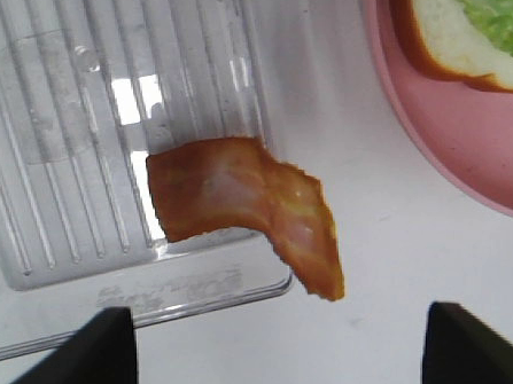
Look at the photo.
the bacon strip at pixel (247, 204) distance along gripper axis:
12.8 centimeters
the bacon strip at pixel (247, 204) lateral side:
left
